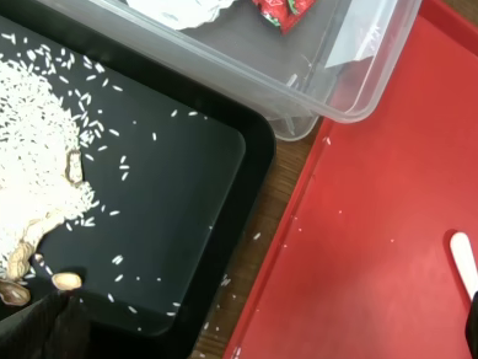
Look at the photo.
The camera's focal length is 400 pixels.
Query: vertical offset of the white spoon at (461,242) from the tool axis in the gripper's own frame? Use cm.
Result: 15.4 down
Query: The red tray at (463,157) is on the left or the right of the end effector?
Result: right
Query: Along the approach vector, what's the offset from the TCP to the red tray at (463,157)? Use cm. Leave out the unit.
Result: 27.9
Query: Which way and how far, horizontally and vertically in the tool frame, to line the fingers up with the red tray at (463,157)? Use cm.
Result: 17.9 right / 8.5 down
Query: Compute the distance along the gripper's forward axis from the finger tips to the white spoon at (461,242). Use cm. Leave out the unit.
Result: 23.7
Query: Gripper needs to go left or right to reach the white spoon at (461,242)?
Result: right
